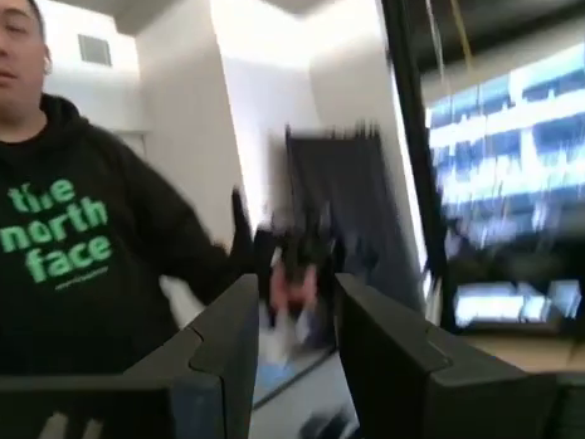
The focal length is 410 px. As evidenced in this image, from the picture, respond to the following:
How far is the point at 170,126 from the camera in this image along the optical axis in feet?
11.947

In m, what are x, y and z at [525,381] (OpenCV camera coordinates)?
(0.024, 0.017, 0.044)

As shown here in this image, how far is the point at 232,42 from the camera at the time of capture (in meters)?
3.364

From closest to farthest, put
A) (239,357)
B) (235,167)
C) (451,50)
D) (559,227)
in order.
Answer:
(239,357) < (559,227) < (235,167) < (451,50)

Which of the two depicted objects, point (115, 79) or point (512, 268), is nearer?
point (512, 268)

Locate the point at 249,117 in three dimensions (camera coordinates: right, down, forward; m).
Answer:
(-0.361, -0.849, 3.395)

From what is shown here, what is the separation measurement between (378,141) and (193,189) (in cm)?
170.2

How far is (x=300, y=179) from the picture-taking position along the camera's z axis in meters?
3.466

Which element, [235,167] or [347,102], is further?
[347,102]

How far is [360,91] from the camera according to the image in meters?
3.773

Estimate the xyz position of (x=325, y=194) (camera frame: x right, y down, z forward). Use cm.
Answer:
(27.3, -21.4, 352.5)

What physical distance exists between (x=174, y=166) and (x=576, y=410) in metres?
3.833

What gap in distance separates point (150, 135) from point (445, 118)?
8.832 feet

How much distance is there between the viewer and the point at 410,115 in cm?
78.5

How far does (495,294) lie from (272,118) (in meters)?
2.893

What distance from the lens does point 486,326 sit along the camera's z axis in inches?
30.77

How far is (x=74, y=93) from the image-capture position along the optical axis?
338.1cm

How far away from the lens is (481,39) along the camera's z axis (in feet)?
11.613

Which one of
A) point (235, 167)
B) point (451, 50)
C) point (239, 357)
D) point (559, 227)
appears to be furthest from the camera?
point (451, 50)

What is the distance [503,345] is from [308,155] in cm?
294.6

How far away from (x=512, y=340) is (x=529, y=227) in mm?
548

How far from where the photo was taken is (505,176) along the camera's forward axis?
3329mm

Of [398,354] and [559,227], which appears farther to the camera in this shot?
[559,227]
